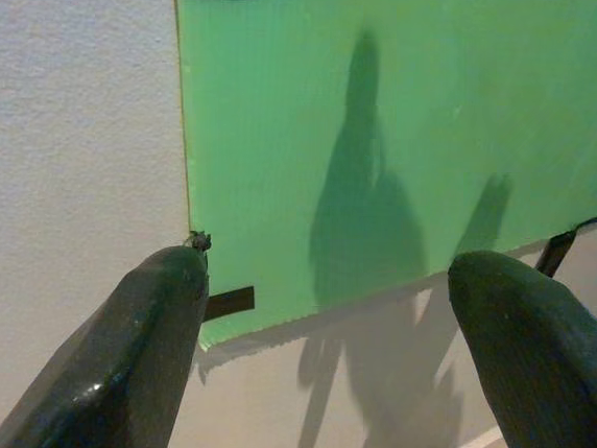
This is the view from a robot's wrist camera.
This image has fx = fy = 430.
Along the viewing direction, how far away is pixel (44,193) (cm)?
Roughly 16.8 cm.
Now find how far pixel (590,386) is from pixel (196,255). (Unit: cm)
It's about 7.4 cm.
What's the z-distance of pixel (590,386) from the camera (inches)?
Pixel (590,386) sits about 2.3 in away.
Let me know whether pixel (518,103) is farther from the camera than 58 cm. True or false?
false
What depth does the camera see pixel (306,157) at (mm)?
199 mm, roughly.
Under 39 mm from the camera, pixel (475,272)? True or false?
false
